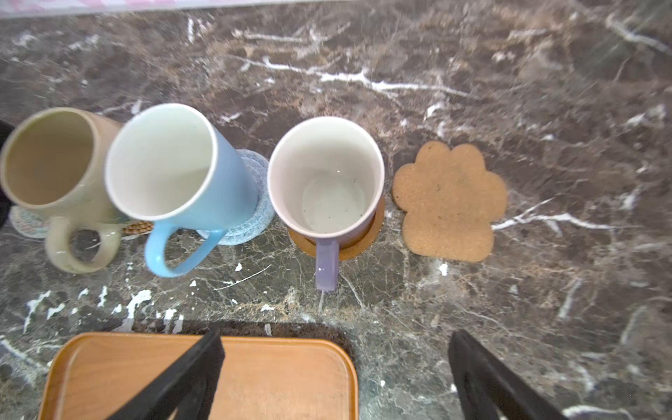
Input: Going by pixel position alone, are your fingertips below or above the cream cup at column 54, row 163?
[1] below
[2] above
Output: 1
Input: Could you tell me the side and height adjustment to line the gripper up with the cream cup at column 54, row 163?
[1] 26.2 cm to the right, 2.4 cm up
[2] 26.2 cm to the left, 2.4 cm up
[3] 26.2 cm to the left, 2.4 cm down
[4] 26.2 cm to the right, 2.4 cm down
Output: 2
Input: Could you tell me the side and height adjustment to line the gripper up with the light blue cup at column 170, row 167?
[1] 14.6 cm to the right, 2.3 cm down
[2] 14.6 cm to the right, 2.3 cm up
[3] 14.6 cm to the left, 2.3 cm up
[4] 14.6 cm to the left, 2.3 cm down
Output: 3
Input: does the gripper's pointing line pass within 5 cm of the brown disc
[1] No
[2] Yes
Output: 1
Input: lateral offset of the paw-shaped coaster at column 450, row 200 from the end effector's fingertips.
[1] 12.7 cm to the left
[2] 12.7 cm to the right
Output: 2
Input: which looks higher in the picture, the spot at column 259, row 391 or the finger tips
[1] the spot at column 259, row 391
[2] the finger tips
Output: 2
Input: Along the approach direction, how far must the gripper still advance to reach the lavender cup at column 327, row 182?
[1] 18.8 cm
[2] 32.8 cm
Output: 1
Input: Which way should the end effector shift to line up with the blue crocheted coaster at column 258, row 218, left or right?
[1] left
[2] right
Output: 1
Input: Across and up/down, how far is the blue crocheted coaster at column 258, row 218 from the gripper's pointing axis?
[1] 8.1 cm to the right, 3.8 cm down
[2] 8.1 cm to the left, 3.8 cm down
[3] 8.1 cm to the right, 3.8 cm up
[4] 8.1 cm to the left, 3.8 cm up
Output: 2
